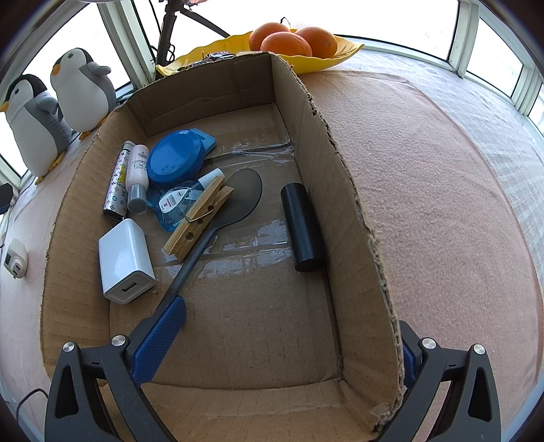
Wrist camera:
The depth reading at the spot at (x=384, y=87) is eight inches.
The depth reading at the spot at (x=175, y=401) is three inches.
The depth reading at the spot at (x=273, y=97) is seven inches.
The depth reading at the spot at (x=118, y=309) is four inches.
